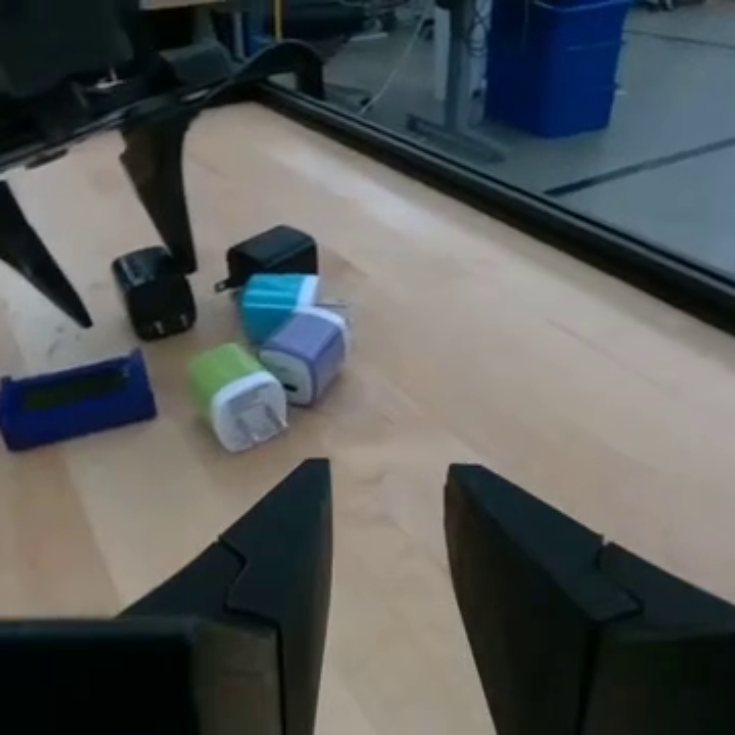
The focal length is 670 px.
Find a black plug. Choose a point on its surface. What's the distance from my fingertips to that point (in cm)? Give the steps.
Where the fingertips would meet: pixel (387, 487), depth: about 10.9 cm
Black plug: pixel (280, 252), depth: about 34.2 cm
Forward = object depth - fingertip depth = 34.2 - 10.9 = 23.3 cm
Right of the fingertips: about -3.2 cm
Down from the fingertips: about -8.1 cm
Distance = sqrt(forward^2 + right^2 + down^2) = sqrt(23.3^2 + (-3.2)^2 + (-8.1)^2) = 24.9 cm
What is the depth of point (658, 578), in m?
0.07
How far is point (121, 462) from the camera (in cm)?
26.6
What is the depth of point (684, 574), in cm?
21.4
